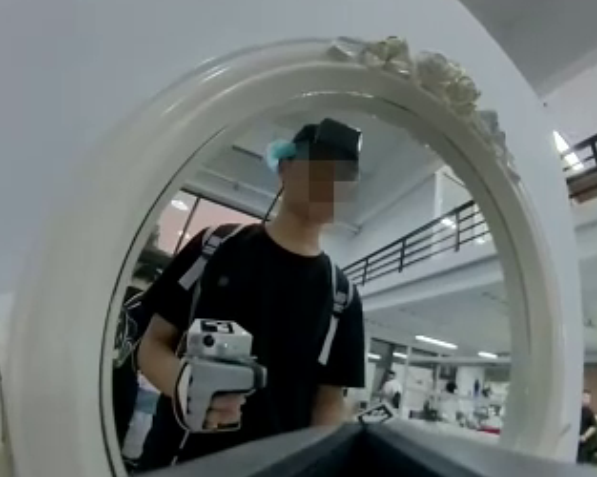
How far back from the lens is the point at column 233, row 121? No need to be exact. around 25 centimetres
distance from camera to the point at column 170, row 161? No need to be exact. around 20 centimetres
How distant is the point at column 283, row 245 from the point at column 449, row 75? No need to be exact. around 53 centimetres
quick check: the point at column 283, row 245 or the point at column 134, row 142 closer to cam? the point at column 134, row 142
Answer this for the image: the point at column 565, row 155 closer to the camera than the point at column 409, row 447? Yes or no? no
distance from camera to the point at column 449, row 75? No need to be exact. around 31 centimetres
